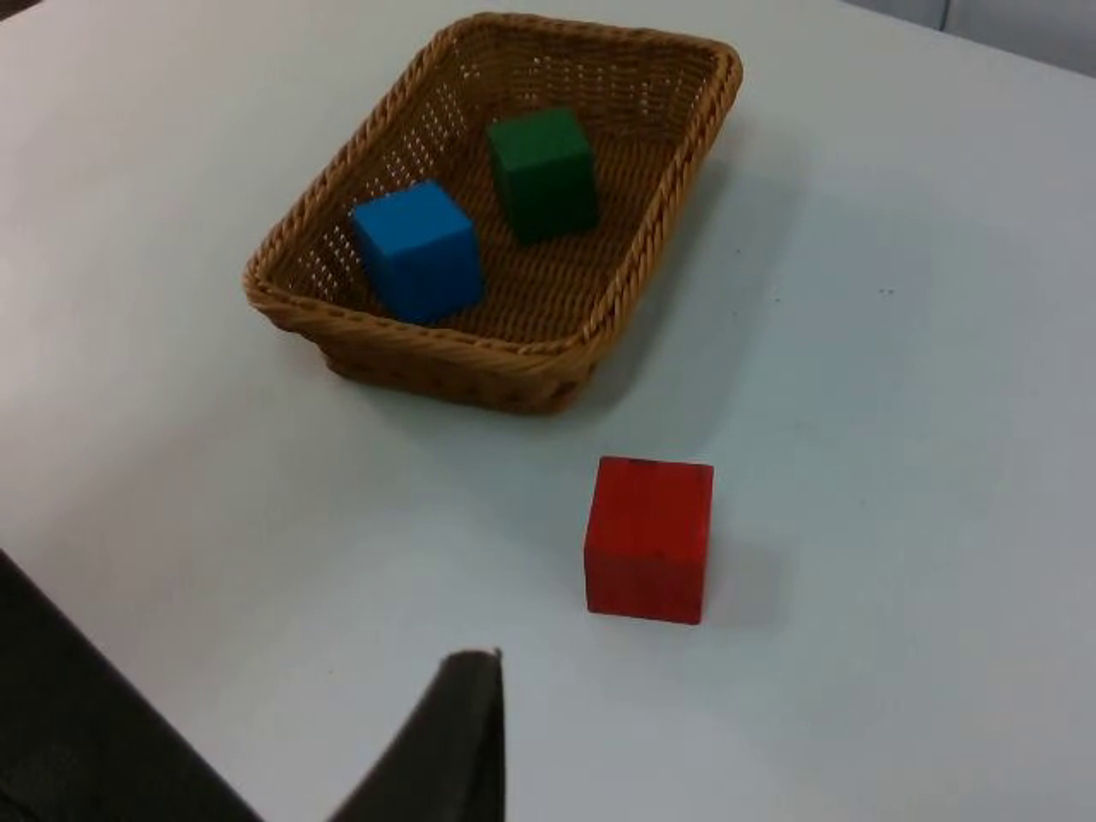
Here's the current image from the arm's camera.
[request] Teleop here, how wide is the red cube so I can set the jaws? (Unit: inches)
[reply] 1.9 inches
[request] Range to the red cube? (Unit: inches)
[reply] 16.6 inches
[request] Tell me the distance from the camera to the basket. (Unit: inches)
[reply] 18.8 inches
